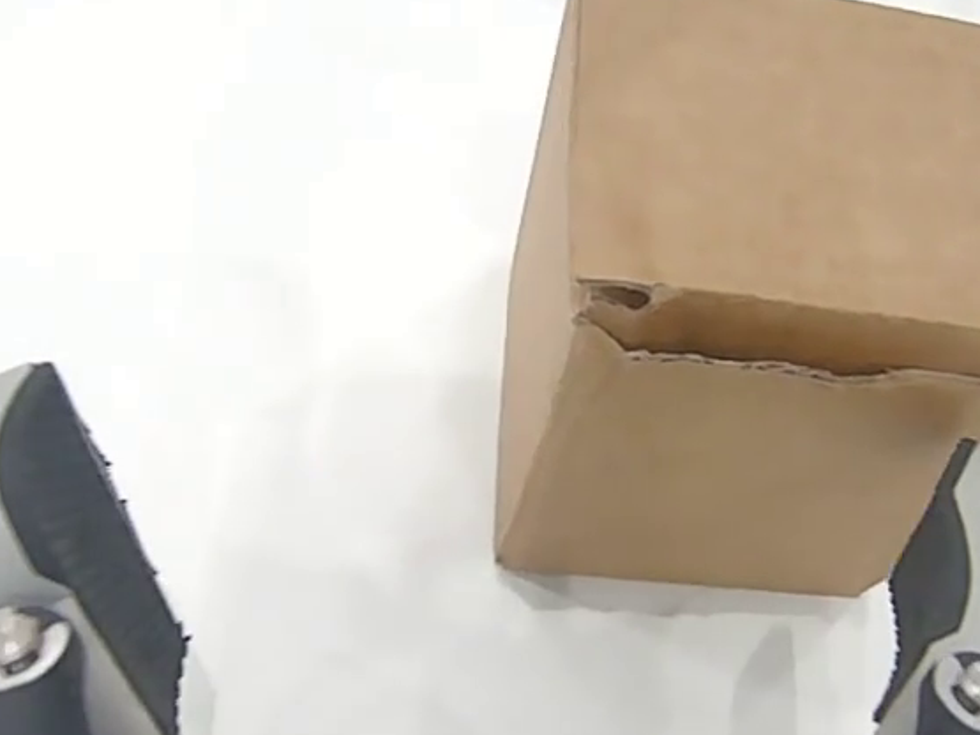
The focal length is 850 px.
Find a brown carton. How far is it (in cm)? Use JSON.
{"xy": [813, 241], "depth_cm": 11.3}
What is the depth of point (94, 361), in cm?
18.9
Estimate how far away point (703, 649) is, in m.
0.172
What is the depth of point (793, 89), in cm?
13.3
